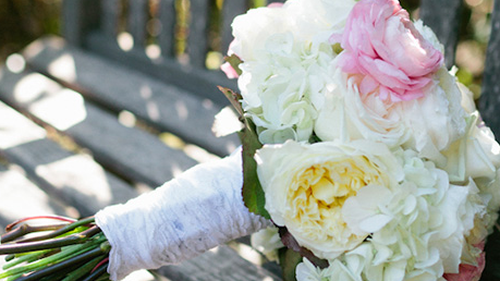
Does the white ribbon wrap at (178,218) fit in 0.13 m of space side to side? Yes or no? yes
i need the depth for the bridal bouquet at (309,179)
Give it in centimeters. approx. 67.7 cm
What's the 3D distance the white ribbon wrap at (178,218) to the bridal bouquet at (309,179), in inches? approx. 4.7 in
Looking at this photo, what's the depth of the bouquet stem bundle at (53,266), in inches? approx. 29.1 in
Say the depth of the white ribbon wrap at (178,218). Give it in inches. approx. 29.7 in
